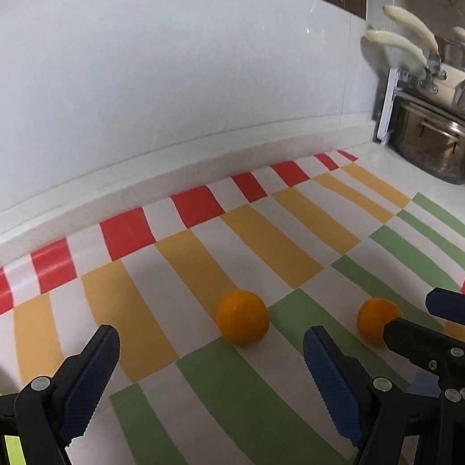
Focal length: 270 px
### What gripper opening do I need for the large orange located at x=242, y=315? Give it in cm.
3.1 cm

